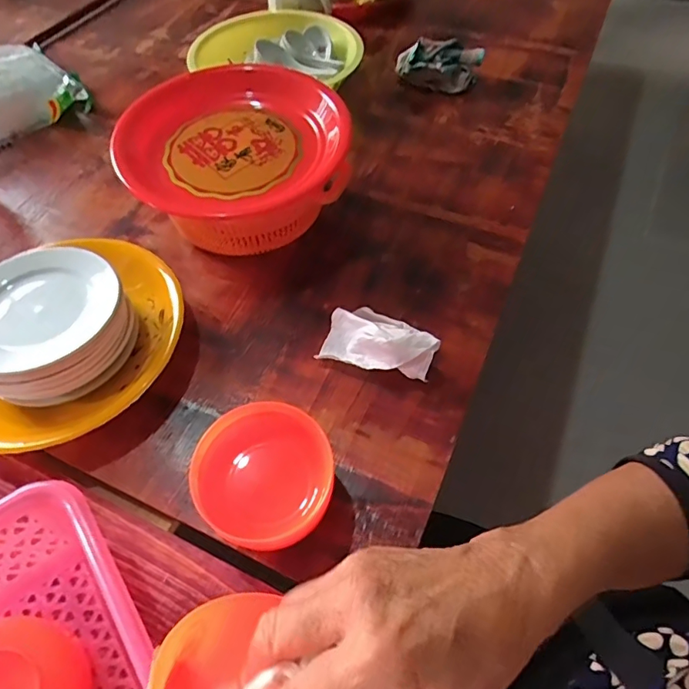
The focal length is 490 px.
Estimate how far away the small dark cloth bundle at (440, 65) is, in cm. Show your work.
Endpoints: (397, 57), (474, 76)
Physical size ≈ 12.0 cm
Apparent size = √((474 - 397)² + (76 - 57)²) = 79 px
Depth = focal length × physical size / apparent size = 490 × 12.0 / 79 = 74.4 cm
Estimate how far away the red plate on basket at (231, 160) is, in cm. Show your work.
Endpoints: (111, 160), (349, 160)
Physical size ≈ 27.5 cm
Apparent size = 349 - 111 = 238 px
Depth = focal length × physical size / apparent size = 490 × 27.5 / 238 = 56.6 cm
